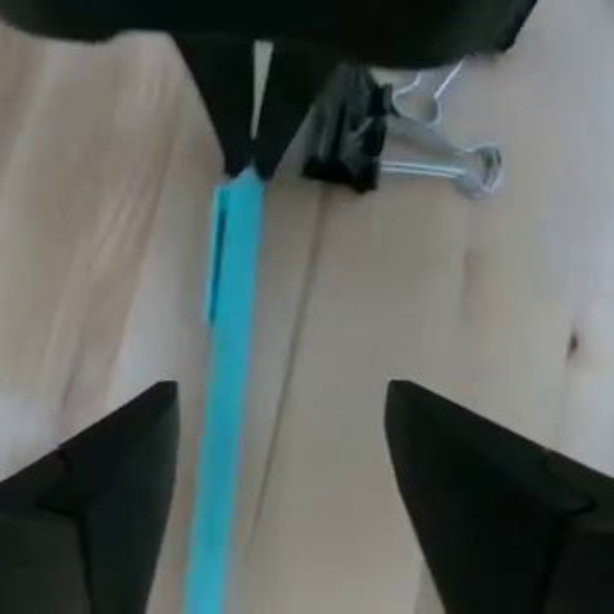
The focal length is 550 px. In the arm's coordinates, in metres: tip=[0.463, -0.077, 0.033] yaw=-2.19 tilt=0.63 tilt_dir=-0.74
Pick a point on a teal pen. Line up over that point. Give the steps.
Teal pen: pixel (227, 376)
Where the gripper would land: (264, 423)
Error right in the picture ≈ -0.010 m
Error up in the picture ≈ 0.012 m
Picture right, in the arm's axes = (cos(yaw), sin(yaw)) = (cos(-2.19), sin(-2.19)) = (-0.580, -0.814)
Picture up, in the arm's axes = (-sin(yaw), cos(yaw)) = (0.814, -0.580)
Move = error right * picture right + error up * picture up = -0.010 * (-0.580, -0.814) + 0.012 * (0.814, -0.580) = (0.016, 0.001) m
Target = tip + move = (0.463, -0.077) + (0.016, 0.001) = (0.479, -0.076) m
Length of the move = sqrt(0.016^2 + 0.001^2) = 0.016 m
Lined up already (within 0.02 m)? 0.016 < 0.02, so yes
